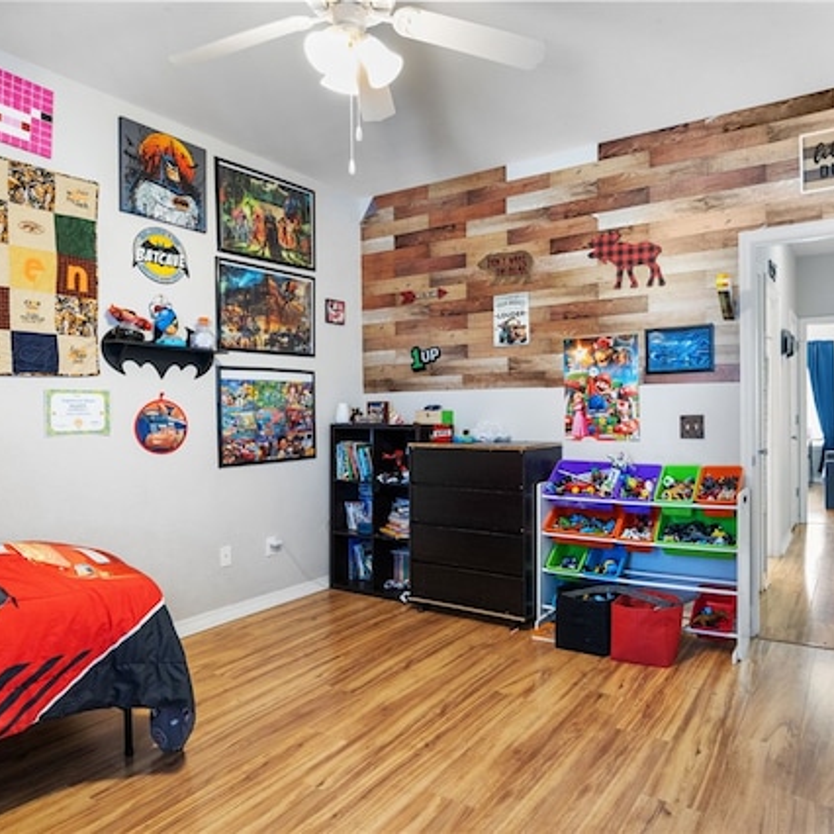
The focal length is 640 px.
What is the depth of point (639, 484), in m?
3.43
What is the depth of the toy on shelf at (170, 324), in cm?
335.2
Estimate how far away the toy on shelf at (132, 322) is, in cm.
314.7
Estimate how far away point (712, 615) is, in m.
3.25
